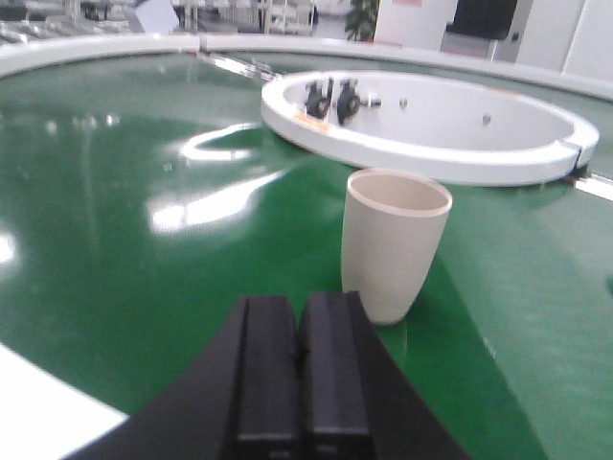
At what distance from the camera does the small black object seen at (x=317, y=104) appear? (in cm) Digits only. 101.4
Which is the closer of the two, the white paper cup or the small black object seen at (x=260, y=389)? small black object
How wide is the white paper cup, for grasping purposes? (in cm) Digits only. 6.6
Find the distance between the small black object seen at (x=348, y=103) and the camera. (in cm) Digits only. 108.4
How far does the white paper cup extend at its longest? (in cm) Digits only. 11.9
